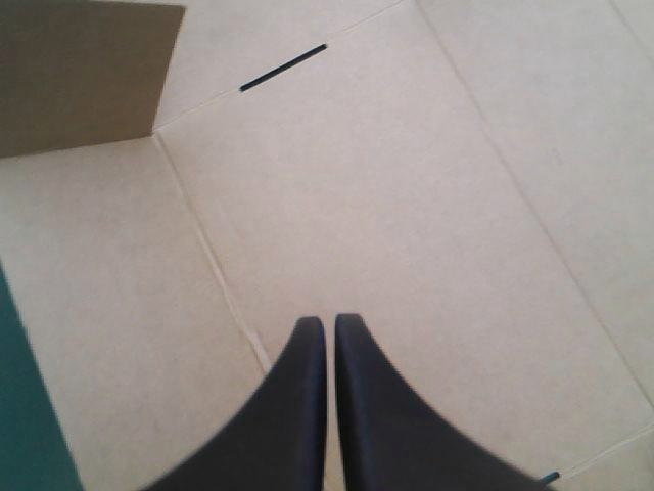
Depth check: which is nearer the camera, the spot at <399, 84> or the spot at <55, 33>?
A) the spot at <55, 33> B) the spot at <399, 84>
-> A)
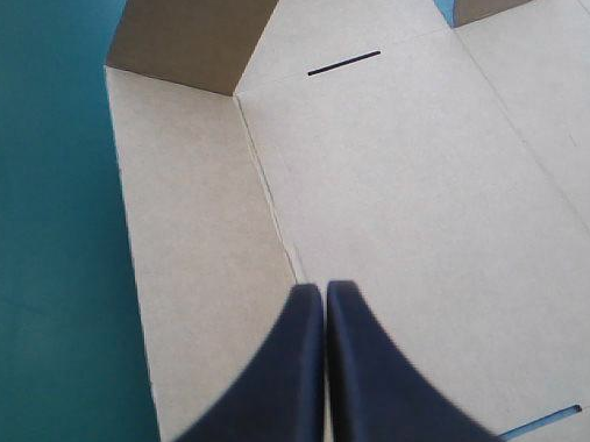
Depth check: which is nearer the camera, the box at <414, 191> or the spot at <506, 382>?
A) the box at <414, 191> B) the spot at <506, 382>
-> B)
